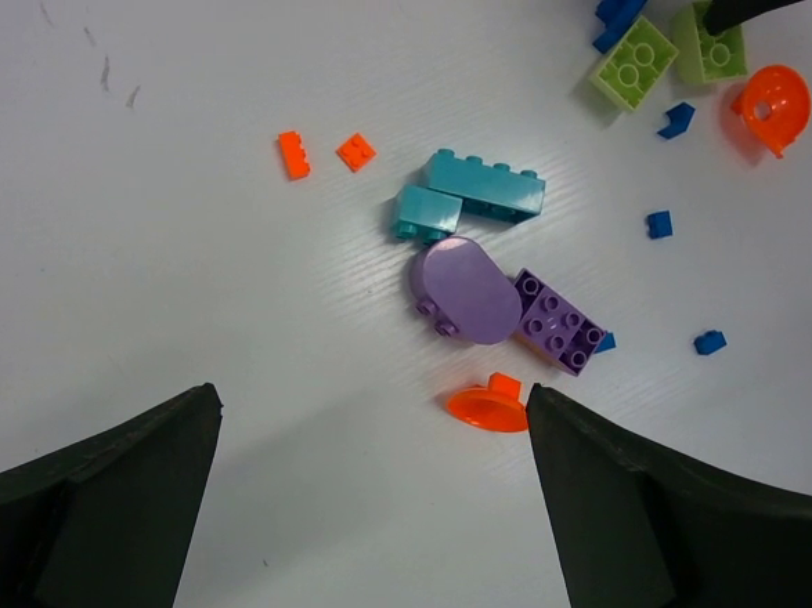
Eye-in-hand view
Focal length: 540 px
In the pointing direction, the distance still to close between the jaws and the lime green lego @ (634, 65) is 24 centimetres.
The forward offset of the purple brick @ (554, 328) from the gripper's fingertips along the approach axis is 12 centimetres.
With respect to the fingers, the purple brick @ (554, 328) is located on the right.
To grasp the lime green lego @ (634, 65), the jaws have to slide right.
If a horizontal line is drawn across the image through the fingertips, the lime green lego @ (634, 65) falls above it.
